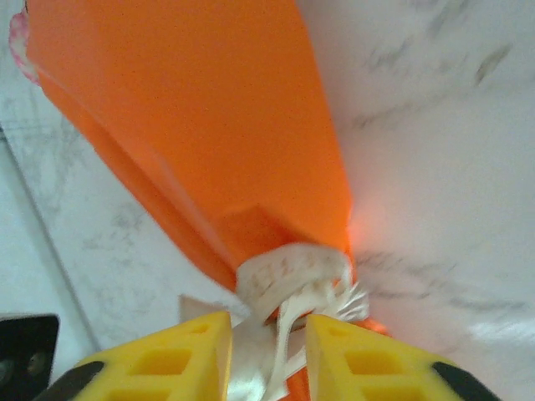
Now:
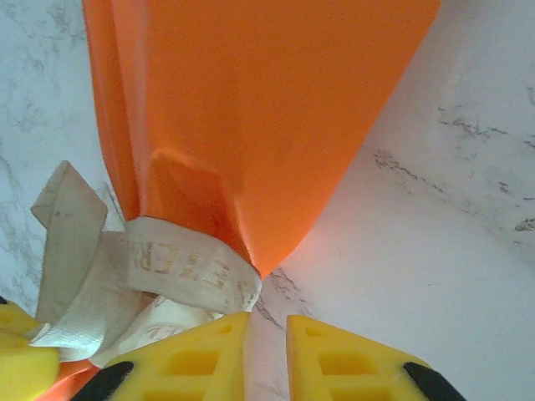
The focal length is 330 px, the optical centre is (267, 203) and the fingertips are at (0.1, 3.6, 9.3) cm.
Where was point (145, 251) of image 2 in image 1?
[254, 282]
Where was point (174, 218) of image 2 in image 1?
[254, 252]
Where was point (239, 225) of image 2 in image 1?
[295, 224]
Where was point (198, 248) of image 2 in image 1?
[282, 255]
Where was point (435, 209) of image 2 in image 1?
[420, 119]
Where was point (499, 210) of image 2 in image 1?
[457, 81]
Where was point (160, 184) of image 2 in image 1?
[234, 239]
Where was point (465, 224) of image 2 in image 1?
[446, 110]
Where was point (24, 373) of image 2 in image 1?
out of view
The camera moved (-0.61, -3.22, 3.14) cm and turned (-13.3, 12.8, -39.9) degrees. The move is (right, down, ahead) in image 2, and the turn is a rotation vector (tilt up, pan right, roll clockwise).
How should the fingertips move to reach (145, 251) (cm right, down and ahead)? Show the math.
Match in image 1: (254, 282)
Lens distortion: small
Without the rotation = (254, 282) rotated by (13.3, -12.8, 39.9) degrees = (161, 159)
Parallax in y = 159 - 251 = -92 px
Pixels from centre = 159 - 203 = -44 px
Depth = (focal length · move down - pixels from centre · move ahead) / parallax = (330 · (-3.22) - (-44) · 3.14) / (-92) = (-1062.6 - (-138.16)) / (-92) = -924.44 / (-92) = 10.0 cm
Right of the camera = (x - centre x) · depth / focal length = (145 - 267) · 10.0 / 330 = -3.7 cm
Down from the camera = (y - centre y) · depth / focal length = (251 - 203) · 10.0 / 330 = 1.5 cm
Offset = (right, down, depth) - fingertips = (-3.7, 1.5, 10.0) - (0.1, 3.6, 9.3) = (-3.8, -2.1, 0.7) cm
Between the fingers? maybe
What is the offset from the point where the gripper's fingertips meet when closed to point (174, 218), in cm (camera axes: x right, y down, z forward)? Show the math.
Match in image 1: (254, 252)
Lens distortion: small
Without the rotation = (254, 252) rotated by (13.3, -12.8, 39.9) degrees = (180, 135)
Parallax in y = 135 - 218 = -83 px
Pixels from centre = 135 - 203 = -68 px
Depth = (focal length · move down - pixels from centre · move ahead) / parallax = (330 · (-3.22) - (-68) · 3.14) / (-83) = (-1062.6 - (-213.52)) / (-83) = -849.08 / (-83) = 10.2 cm
Right of the camera = (x - centre x) · depth / focal length = (174 - 267) · 10.2 / 330 = -2.9 cm
Down from the camera = (y - centre y) · depth / focal length = (218 - 203) · 10.2 / 330 = 0.5 cm
Offset = (right, down, depth) - fingertips = (-2.9, 0.5, 10.2) - (0.1, 3.6, 9.3) = (-3.0, -3.1, 0.9) cm
Between the fingers? no
